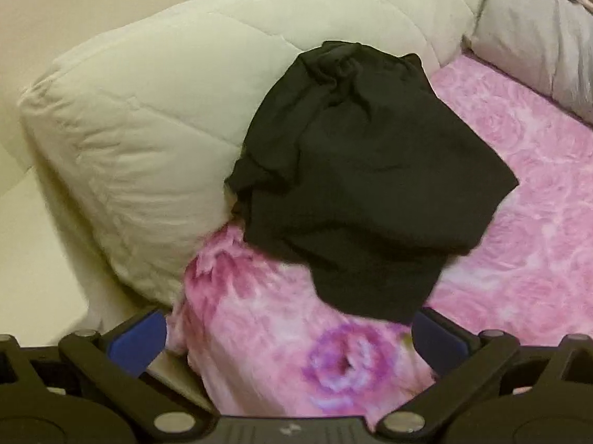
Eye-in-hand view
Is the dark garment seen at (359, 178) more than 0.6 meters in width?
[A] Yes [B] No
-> [B] No
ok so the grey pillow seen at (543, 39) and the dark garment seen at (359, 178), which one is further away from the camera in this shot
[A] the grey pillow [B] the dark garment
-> [A] the grey pillow
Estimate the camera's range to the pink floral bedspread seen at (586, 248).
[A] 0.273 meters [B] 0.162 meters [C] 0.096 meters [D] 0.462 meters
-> [D] 0.462 meters
